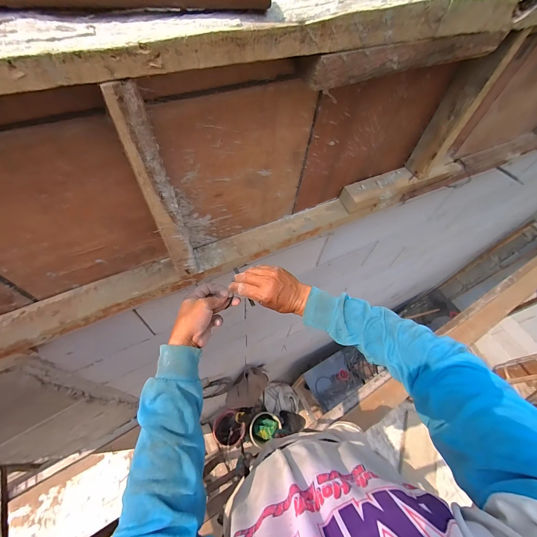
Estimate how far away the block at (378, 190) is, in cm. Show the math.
Edges: (341, 204), (416, 179)
True span ≈ 19.4 cm
Span in pixels = √((416 - 341)² + (204 - 179)²) = 79 px
Focal length ≈ 260 px
Depth = focal length · true span / span in pixels = 260 · 19.4 / 79 = 63.8 cm
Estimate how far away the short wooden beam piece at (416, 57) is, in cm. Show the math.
Edges: (302, 75), (506, 36)
True span ≈ 28.8 cm
Span in pixels = √((506 - 302)² + (75 - 36)²) = 208 px
Depth = focal length · true span / span in pixels = 260 · 28.8 / 208 = 36.0 cm
